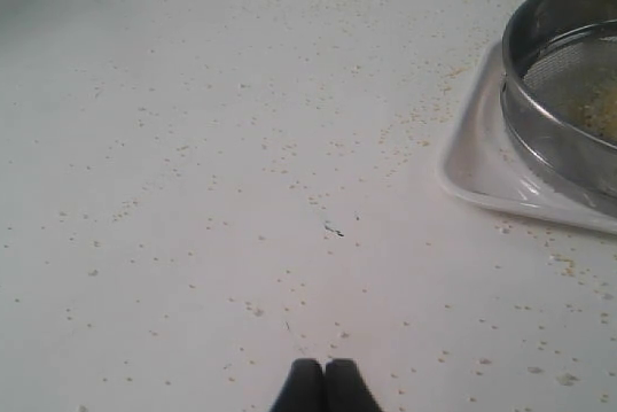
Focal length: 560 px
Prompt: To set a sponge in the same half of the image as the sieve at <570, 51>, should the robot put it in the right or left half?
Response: right

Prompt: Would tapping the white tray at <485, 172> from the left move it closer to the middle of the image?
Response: no

